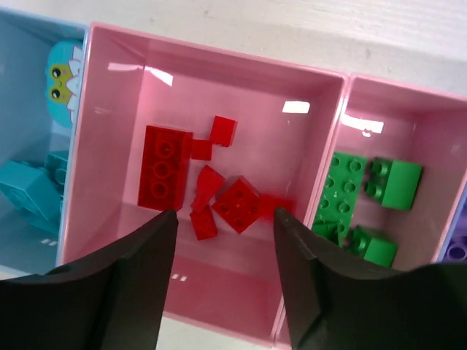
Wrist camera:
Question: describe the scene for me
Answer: Open bins sit side by side on a pale surface, with toy pieces sorted into them by color. The middle one holds red pieces, with blue ones to the left and green ones to the right. Two dark gripper fingers reach in from the bottom of the view.

Question: Is the wide pink bin at pixel x=211, y=58 left or right of the gripper, and by how much (metres)?
Answer: left: 0.008 m

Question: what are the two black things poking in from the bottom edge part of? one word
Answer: gripper

Question: Give me the range from the camera to the wide pink bin at pixel x=211, y=58. (Unit: metres)
Answer: 0.172 m

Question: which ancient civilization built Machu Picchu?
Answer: the Inca

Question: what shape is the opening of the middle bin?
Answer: roughly rectangular

